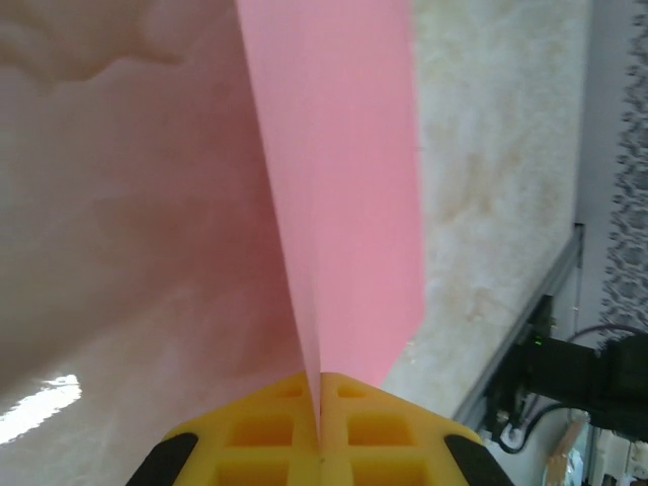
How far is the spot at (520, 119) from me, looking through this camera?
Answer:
The depth is 33.9 cm.
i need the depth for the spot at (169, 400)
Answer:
Somewhere near 12.6 cm.
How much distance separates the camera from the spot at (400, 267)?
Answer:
Roughly 22.0 cm from the viewpoint.
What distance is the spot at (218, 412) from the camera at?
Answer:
About 7.1 cm.
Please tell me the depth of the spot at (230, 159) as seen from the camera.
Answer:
Looks like 13.1 cm.
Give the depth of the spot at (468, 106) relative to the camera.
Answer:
Maybe 25.9 cm.
